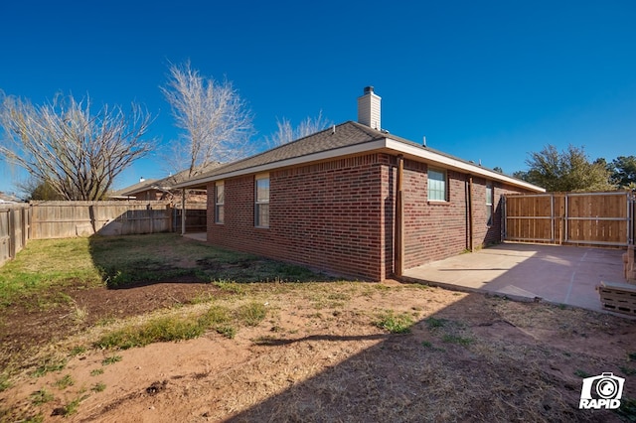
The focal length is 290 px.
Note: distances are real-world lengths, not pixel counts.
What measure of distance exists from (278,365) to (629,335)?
403cm

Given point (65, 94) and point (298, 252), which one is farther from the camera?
point (65, 94)

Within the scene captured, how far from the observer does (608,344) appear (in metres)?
3.21

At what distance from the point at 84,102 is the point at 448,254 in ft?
68.9

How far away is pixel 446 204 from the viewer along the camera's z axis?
823 cm

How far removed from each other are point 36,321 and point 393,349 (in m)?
4.74

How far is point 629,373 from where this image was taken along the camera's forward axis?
103 inches

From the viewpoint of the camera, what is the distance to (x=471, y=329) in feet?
11.9

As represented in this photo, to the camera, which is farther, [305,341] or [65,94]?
[65,94]

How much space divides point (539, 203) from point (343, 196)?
32.5ft

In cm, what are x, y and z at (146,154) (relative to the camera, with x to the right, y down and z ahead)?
(-1185, -395, 2038)

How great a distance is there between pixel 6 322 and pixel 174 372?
3.18m

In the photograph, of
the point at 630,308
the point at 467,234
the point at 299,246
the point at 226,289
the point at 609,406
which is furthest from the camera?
the point at 467,234

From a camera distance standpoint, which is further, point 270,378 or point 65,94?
point 65,94

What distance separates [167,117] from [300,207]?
1892 centimetres

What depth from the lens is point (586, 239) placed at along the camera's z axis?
1105 cm

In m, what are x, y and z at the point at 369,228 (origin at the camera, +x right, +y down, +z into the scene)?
(1.06, 0.36, 6.13)

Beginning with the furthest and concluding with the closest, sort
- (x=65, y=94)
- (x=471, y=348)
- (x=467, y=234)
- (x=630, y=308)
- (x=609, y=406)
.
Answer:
(x=65, y=94) > (x=467, y=234) > (x=630, y=308) > (x=471, y=348) > (x=609, y=406)

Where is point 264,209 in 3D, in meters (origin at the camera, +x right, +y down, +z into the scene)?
(-1.66, -0.08, 9.18)

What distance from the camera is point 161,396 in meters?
2.37

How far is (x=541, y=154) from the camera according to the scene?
2114cm

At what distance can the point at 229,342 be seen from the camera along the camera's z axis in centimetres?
336

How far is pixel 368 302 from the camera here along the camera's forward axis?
4695 millimetres
